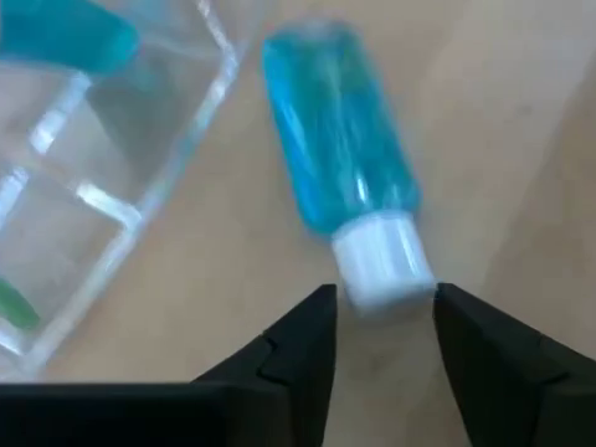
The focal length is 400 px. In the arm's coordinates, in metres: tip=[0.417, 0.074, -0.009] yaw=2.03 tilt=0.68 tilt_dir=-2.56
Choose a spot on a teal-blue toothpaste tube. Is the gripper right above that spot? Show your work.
Teal-blue toothpaste tube: at (343, 137)
Where the gripper would land: (384, 297)
Gap right in the picture ≈ -0.008 m
Gap up in the picture ≈ 0.035 m
Picture right, in the arm's axes = (cos(yaw), sin(yaw)) = (cos(2.03), sin(2.03)) = (-0.443, 0.896)
Picture up, in the arm's axes = (-sin(yaw), cos(yaw)) = (-0.896, -0.443)
Move = gap right × picture right + gap up × picture up = -0.008 × (-0.443, 0.896) + 0.035 × (-0.896, -0.443) = (-0.028, -0.023) m
New position = tip + move = (0.417, 0.074) + (-0.028, -0.023) = (0.389, 0.051) m
Length of the move = √((-0.028)² + (-0.023)²) = 0.036 m
Lined up (within 0.02 m)? 0.036 ≥ 0.02, so no
